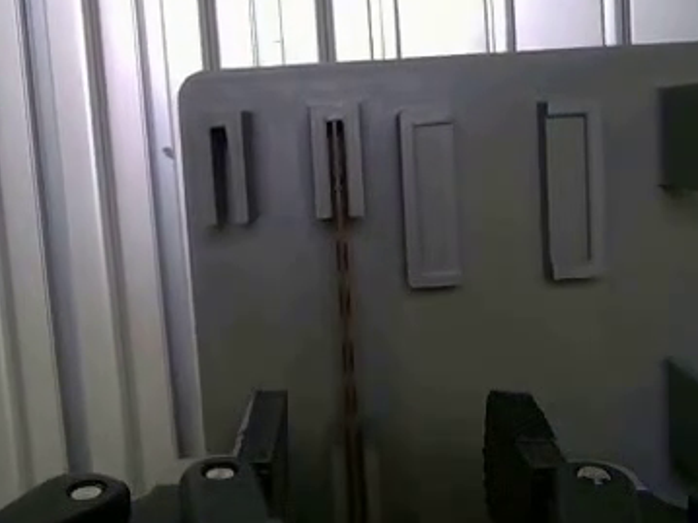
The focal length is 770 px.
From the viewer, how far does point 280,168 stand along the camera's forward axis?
9.97 inches

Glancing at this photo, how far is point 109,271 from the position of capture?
267 millimetres

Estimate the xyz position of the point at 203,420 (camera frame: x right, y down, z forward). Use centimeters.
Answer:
(-5.1, 5.5, 26.9)

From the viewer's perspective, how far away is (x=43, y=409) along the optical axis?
0.28 m

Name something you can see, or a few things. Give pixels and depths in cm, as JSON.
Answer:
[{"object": "grey tray", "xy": [638, 319], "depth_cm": 26.6}]

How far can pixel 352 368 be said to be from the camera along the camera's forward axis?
266 mm

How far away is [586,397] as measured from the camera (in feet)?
0.89

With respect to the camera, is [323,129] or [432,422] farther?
[432,422]

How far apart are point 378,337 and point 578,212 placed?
78 mm

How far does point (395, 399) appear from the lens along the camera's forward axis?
0.27 m

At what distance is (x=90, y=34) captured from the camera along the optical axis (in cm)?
25.5

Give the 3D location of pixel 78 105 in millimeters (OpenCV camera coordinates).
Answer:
(-93, -53, 258)

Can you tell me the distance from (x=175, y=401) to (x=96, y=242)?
63 mm

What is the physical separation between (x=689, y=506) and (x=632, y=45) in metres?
0.18

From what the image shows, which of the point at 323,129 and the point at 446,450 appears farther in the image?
the point at 446,450

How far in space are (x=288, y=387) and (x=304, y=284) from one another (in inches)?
1.43

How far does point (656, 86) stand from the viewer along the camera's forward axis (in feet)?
0.83
